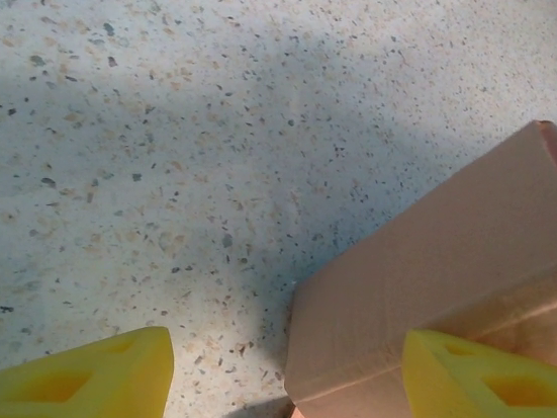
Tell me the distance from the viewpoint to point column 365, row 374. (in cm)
10.6 cm
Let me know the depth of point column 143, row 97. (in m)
0.137 m
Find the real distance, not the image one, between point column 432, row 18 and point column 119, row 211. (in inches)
10.0 in
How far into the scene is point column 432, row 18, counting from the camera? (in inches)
10.7 in
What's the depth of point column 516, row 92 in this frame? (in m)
0.336 m
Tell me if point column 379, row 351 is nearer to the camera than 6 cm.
No
